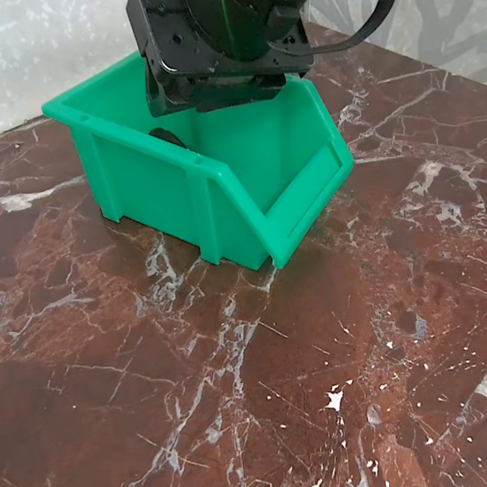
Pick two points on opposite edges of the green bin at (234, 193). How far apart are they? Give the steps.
Actual size ≈ 18.6 cm
Edge pixels: (76, 143), (341, 183)
Apparent size = √((341 - 76)² + (183 - 143)²) = 268 px
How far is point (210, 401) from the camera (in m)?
0.264
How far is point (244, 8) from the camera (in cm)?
22.9
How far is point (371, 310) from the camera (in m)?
0.309
